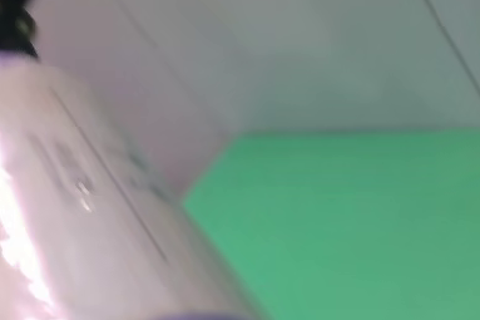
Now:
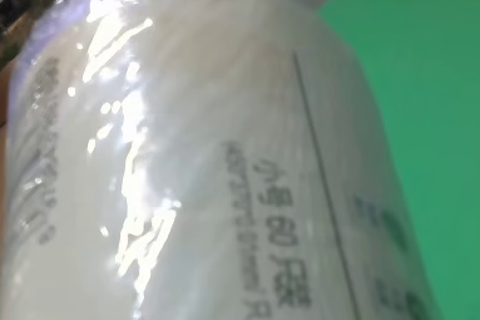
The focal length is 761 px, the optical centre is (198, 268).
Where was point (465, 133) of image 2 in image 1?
[331, 261]
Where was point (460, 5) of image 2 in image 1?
[314, 159]
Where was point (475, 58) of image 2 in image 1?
[331, 199]
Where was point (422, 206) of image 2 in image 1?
out of view
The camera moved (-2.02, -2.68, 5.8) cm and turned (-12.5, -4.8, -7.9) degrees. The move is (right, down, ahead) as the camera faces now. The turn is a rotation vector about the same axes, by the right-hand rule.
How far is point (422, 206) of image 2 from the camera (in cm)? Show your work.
In image 1: out of view, so can't triangulate
Estimated depth ≈ 53.6 cm
